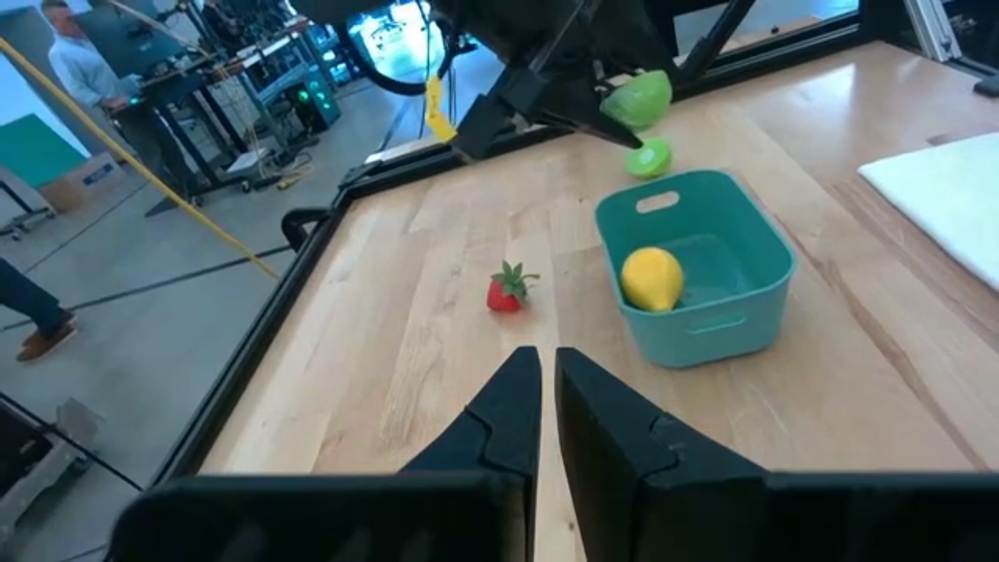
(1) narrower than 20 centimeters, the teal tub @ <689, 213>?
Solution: Yep
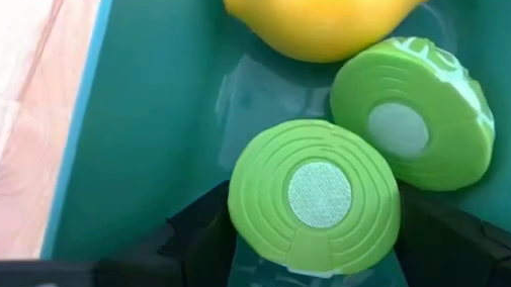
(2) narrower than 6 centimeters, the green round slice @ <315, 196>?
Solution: Yep
